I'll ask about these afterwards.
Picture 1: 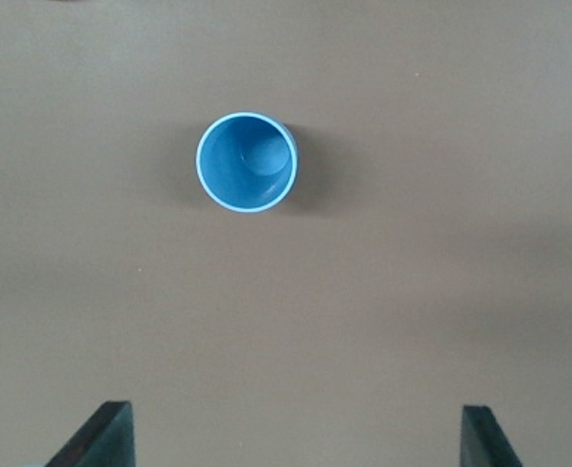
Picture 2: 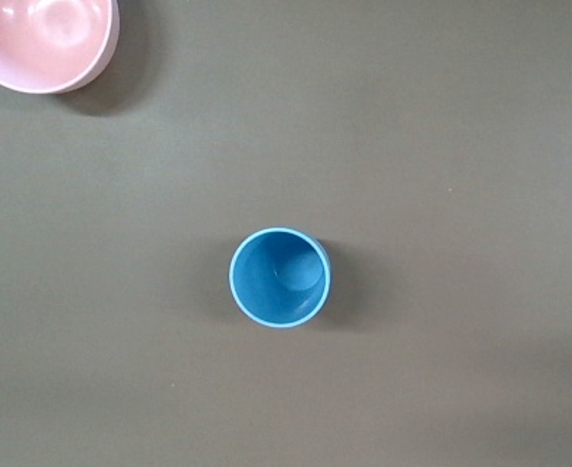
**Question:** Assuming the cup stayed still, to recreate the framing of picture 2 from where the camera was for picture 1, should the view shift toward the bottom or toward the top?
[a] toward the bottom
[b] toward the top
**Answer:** [b]

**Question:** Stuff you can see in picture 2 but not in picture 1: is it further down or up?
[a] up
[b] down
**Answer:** [a]

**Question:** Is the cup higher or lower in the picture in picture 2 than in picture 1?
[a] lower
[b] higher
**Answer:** [a]

